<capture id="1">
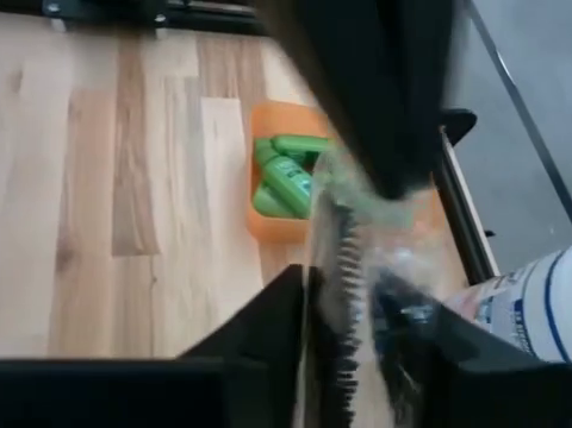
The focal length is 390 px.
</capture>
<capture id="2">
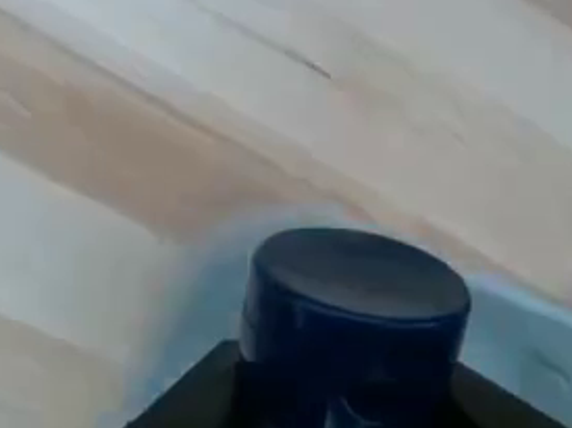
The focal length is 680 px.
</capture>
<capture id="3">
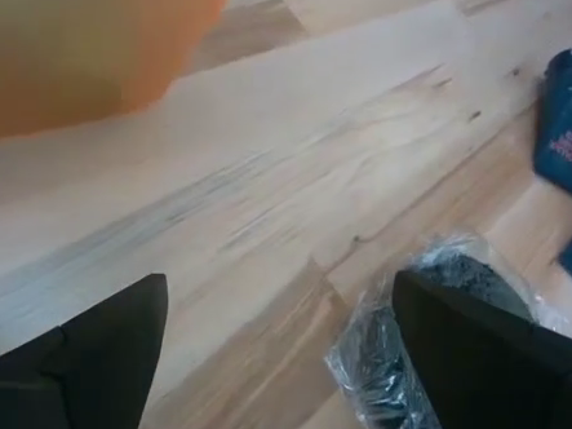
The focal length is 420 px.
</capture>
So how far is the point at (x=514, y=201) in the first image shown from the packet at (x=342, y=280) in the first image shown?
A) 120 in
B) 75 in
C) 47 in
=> B) 75 in
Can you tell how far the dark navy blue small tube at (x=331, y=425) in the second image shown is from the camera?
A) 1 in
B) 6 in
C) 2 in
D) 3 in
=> D) 3 in
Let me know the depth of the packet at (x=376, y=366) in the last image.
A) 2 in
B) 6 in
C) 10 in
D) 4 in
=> B) 6 in
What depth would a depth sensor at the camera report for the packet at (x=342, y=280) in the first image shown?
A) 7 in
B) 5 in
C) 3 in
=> C) 3 in
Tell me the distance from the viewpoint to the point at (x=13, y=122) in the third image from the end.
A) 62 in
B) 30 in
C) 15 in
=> C) 15 in
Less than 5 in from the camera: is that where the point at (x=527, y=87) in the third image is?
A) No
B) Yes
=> A) No
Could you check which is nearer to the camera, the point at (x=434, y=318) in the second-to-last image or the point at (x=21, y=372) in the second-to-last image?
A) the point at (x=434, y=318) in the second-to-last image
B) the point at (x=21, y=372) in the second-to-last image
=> A) the point at (x=434, y=318) in the second-to-last image
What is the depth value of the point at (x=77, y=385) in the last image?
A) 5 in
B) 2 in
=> B) 2 in
